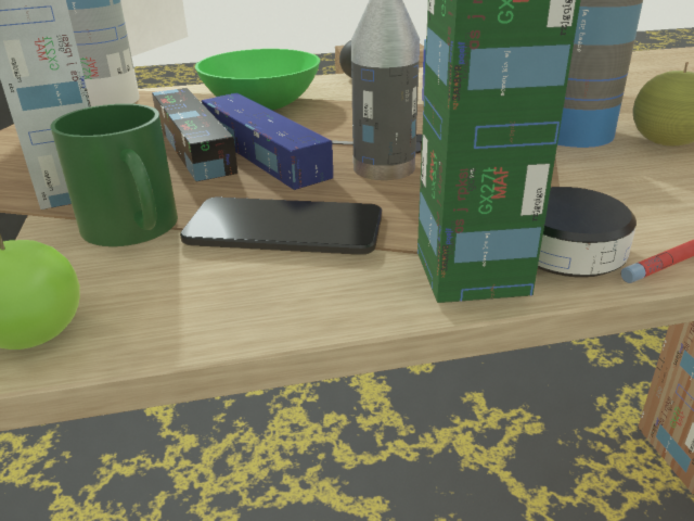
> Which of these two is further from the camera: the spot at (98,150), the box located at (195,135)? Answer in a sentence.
The box located at (195,135), it's more distant.
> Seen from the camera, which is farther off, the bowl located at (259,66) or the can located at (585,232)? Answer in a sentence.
The bowl is deeper.
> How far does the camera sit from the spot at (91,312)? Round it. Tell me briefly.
42 cm from the camera.
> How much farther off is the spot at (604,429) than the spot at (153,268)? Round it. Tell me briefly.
By about 108 cm.
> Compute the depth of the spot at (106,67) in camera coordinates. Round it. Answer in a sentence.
Its depth is about 78 cm.
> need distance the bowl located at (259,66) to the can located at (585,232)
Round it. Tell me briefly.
About 57 cm.
